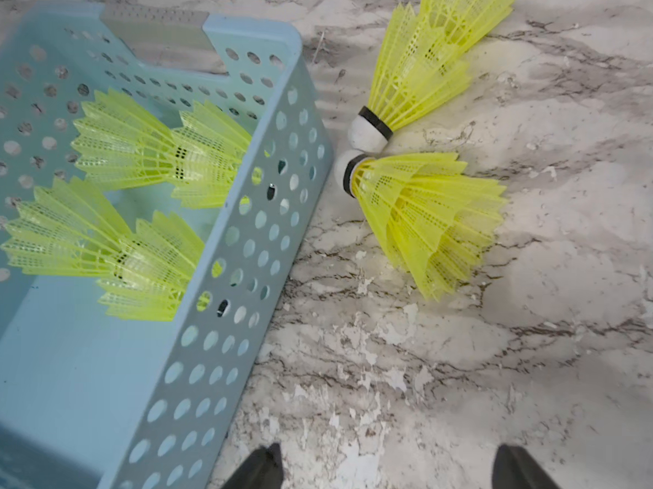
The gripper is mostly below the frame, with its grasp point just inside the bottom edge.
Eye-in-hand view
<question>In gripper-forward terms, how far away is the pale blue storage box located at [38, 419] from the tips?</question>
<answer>10.3 cm</answer>
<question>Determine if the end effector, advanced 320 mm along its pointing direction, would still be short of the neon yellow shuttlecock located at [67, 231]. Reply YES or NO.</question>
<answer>NO</answer>
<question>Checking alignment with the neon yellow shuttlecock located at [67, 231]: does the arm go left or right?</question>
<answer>left</answer>
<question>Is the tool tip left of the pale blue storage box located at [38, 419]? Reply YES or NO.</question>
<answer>NO</answer>
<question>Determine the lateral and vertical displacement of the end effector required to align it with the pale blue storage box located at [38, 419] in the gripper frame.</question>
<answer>left: 21.5 cm, down: 10.0 cm</answer>
